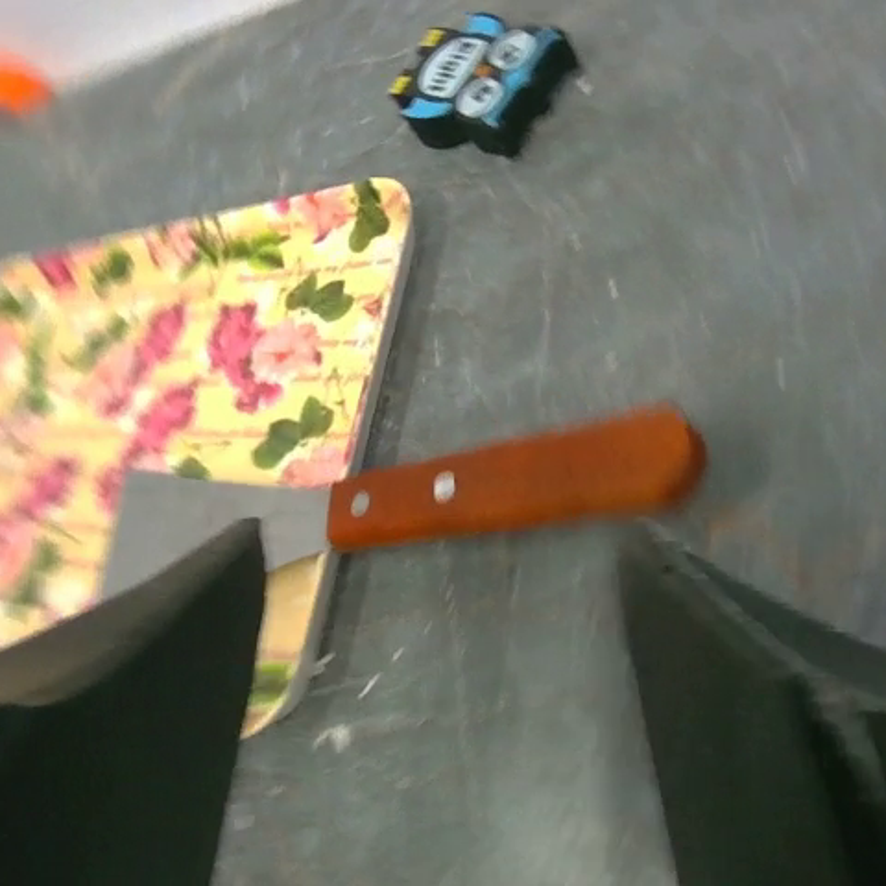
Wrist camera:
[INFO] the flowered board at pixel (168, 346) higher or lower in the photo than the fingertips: higher
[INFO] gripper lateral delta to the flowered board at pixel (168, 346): left by 11.8 cm
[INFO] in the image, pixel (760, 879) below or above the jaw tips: below
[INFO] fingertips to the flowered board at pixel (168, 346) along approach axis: 16.5 cm
